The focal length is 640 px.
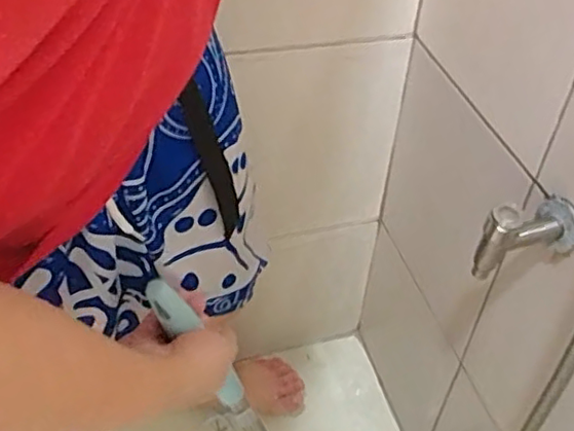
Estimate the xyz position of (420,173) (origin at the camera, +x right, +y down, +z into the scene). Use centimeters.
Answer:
(17.0, -5.2, 80.0)

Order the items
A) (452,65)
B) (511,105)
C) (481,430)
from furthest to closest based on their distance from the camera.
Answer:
1. (481,430)
2. (452,65)
3. (511,105)

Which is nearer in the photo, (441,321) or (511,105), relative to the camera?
(511,105)

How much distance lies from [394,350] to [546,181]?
510mm

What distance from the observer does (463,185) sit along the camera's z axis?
27.54 inches

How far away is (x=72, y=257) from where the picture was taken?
0.428m

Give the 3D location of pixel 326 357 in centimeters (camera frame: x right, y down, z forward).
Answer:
(7.0, 24.7, 109.8)

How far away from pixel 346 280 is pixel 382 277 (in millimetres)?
67

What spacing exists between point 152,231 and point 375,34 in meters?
0.389

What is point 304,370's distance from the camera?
1.083 metres

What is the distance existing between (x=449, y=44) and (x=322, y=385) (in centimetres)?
61.6

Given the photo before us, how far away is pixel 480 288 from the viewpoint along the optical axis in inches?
28.43

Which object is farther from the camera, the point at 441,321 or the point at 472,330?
the point at 441,321

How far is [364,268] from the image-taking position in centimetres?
102.9

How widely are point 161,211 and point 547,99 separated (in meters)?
0.336

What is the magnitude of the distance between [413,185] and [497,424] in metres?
0.310

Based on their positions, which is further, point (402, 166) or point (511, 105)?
point (402, 166)

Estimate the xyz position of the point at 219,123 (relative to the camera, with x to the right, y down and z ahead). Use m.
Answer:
(-0.049, -0.067, 0.484)

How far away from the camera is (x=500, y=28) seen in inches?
23.32

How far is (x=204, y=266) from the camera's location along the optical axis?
21.03 inches

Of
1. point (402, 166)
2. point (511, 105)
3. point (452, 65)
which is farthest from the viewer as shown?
point (402, 166)

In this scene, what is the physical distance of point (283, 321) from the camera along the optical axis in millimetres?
1070

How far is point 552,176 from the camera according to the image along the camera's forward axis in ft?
1.794
